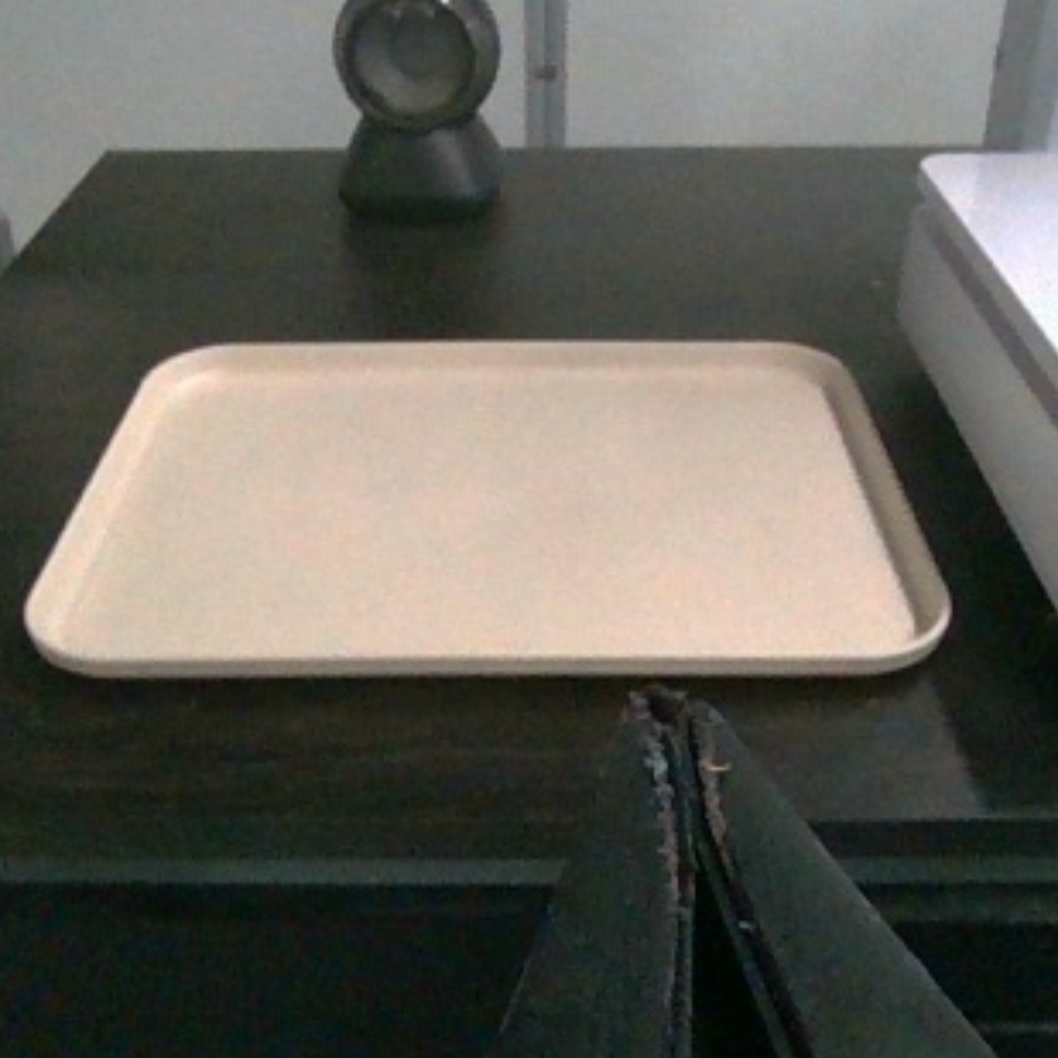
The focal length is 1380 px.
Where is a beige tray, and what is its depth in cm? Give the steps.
Pixel: (299, 505)
Endpoints: (76, 511), (908, 507)
Span in pixels = √((908 − 76)² + (511 − 507)²) = 832 px
Real span ≈ 30.8 cm
Distance from the camera = focal length × real span ÷ span in pixels = 1380 × 30.8 ÷ 832 = 51.1 cm
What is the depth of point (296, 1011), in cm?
41.2
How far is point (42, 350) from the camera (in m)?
0.653
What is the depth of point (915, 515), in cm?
52.0
